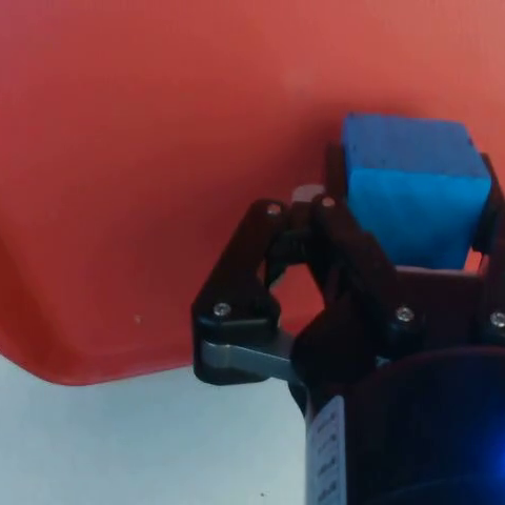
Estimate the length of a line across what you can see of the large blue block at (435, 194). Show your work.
Actual size ~ 4.2 cm
Edges: (348, 186), (485, 199)
Size in pixels = sqrt((485 - 348)**2 + (199 - 186)**2) = 138 px
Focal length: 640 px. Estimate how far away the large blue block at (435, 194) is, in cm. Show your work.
Depth = focal length * actual size / size in pixels = 640 * 4.2 / 138 = 19.5 cm
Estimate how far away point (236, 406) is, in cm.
37.7
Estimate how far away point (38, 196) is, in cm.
29.5
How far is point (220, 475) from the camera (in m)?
0.408
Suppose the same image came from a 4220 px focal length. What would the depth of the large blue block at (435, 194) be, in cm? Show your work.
Depth = focal length * actual size / size in pixels = 4220 * 4.2 / 138 = 128.4 cm
